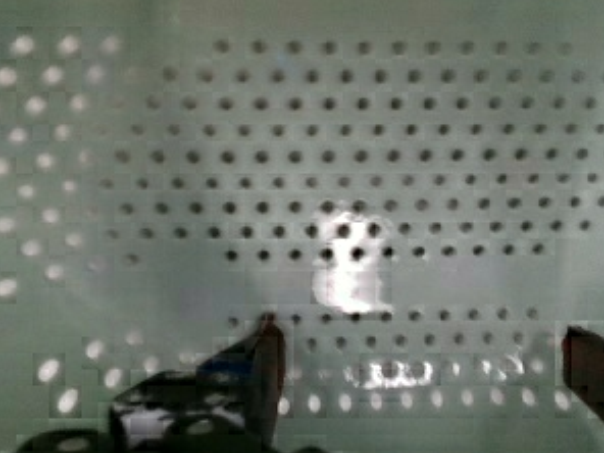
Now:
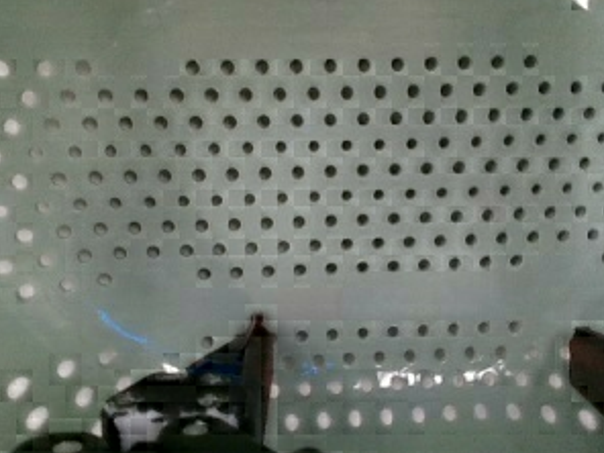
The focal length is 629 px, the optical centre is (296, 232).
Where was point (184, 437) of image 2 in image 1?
on the gripper
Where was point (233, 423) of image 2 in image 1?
on the gripper
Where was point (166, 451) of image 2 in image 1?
on the gripper
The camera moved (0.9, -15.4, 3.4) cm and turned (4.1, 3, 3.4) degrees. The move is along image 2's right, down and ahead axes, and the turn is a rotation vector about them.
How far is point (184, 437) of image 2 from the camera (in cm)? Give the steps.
In image 1: it moves with the camera, so can't triangulate
Depth ≈ 10.1 cm
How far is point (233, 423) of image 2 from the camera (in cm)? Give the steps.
In image 1: it moves with the camera, so can't triangulate
Depth ≈ 10.6 cm
